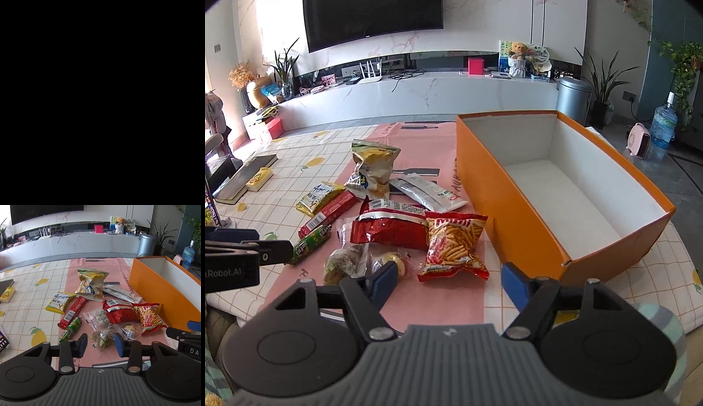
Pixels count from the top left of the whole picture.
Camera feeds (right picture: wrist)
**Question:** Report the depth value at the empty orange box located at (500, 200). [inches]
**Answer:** 10.3 inches

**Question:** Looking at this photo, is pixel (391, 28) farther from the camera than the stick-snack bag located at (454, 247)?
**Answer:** yep

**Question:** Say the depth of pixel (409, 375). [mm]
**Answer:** 39 millimetres

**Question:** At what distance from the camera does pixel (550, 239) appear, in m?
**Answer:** 0.177 metres

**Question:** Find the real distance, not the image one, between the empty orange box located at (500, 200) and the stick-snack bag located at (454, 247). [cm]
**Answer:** 7.5 centimetres

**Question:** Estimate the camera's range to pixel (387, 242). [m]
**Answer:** 0.283 metres

